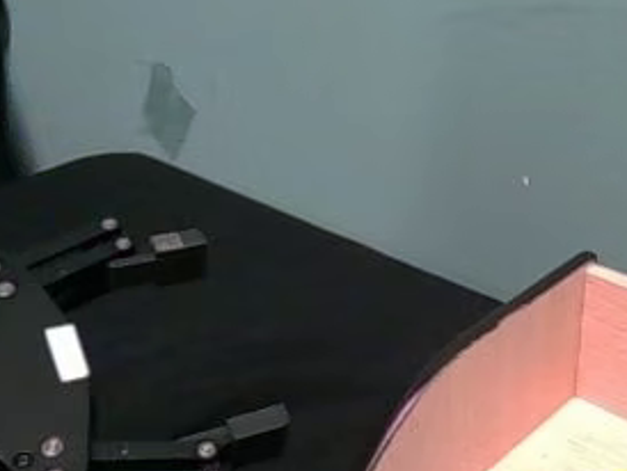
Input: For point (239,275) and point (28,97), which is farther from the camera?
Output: point (28,97)
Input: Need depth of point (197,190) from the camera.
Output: 27.6in
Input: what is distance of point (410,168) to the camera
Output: 21.7in
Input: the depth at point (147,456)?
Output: 10.0in
